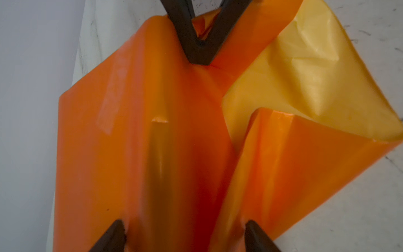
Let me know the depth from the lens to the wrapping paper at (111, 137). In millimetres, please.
112 mm.
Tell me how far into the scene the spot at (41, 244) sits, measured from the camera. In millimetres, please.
342 mm.
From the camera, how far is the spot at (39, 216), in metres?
0.337 m.
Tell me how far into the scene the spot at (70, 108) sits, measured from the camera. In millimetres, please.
150 mm.
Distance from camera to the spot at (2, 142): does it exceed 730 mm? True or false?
False.
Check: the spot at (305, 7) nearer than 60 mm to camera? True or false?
False.
